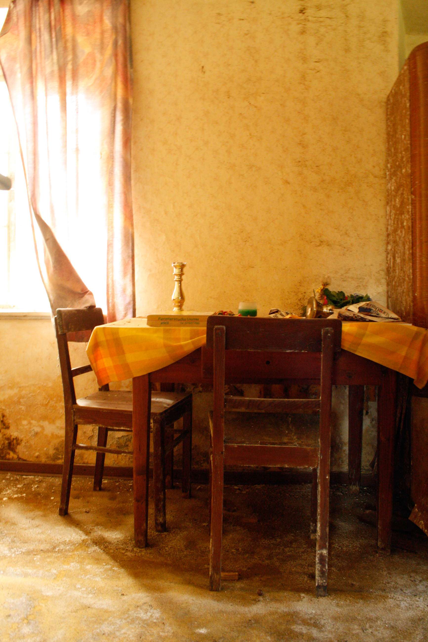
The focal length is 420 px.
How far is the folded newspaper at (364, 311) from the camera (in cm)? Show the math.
Endpoints: (328, 316), (400, 320)
Actual size ≈ 31.9 cm
Size in pixels = sqrt((400 - 328)^2 + (320 - 316)^2) = 72 px
Distance = focal length * actual size / size in pixels = 420 * 31.9 / 72 = 186.1 cm
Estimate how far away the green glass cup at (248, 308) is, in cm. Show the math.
Endpoints: (238, 309), (257, 309)
Actual size ≈ 8.7 cm
Size in pixels = 257 - 238 = 19 px
Distance = focal length * actual size / size in pixels = 420 * 8.7 / 19 = 192.3 cm
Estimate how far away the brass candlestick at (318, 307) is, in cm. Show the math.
Endpoints: (306, 307), (333, 307)
Actual size ≈ 12.8 cm
Size in pixels = 333 - 306 = 27 px
Distance = focal length * actual size / size in pixels = 420 * 12.8 / 27 = 199.1 cm
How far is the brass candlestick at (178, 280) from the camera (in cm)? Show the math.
Endpoints: (178, 261), (178, 311)
Actual size ≈ 25.3 cm
Size in pixels = 311 - 261 = 50 px
Distance = focal length * actual size / size in pixels = 420 * 25.3 / 50 = 212.5 cm
